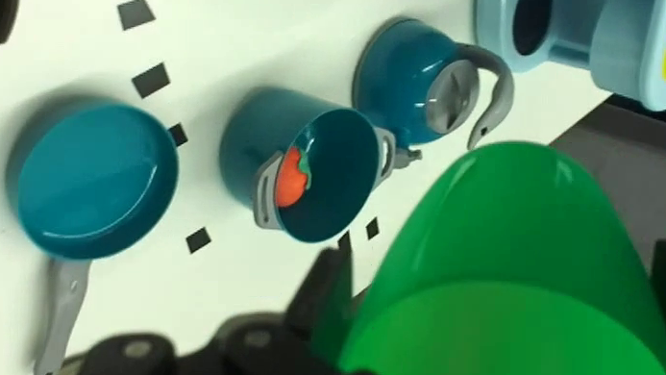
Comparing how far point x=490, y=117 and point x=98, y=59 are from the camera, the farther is point x=490, y=117.
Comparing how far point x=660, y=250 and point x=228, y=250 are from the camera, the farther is point x=228, y=250.
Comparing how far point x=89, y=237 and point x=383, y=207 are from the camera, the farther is point x=383, y=207.
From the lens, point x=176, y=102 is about 53.1 centimeters away.
